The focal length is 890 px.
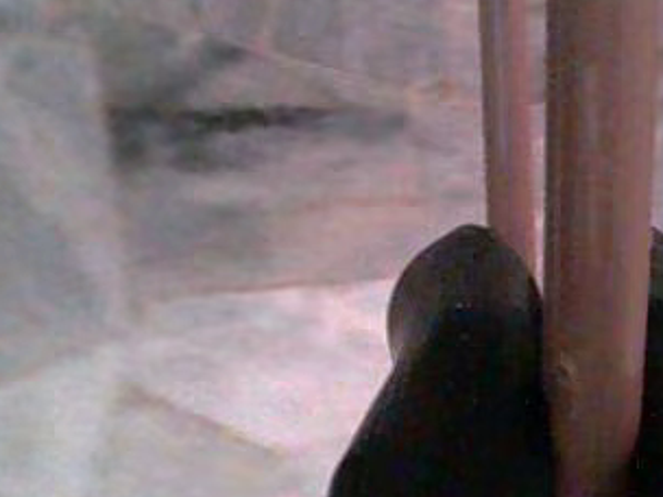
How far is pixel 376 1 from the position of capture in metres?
0.772

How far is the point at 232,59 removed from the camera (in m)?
0.742

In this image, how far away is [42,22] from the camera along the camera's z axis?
2.284 feet

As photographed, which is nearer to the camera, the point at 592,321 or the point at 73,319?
the point at 592,321

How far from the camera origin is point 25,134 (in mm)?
708

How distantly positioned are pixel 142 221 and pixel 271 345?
0.155 meters

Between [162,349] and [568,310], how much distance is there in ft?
2.395

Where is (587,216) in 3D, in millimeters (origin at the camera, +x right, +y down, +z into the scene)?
(18, -2, 61)

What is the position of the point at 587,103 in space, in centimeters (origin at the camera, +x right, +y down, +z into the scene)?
(1.8, -1.0, 6.1)

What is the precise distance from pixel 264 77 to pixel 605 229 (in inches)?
27.97

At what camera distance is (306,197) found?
2.576 feet

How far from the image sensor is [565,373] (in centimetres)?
6.5

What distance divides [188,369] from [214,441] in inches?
2.75

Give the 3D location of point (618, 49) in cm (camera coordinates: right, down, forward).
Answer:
(2.0, -1.4, 6.0)

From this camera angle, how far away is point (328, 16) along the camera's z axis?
761 mm

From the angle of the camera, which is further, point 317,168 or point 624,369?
point 317,168

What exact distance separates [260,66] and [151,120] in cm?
9.8

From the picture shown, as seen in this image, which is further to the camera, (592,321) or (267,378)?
(267,378)

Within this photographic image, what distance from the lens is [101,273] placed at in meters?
0.745

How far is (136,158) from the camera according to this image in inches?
28.94

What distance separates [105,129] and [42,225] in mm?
87
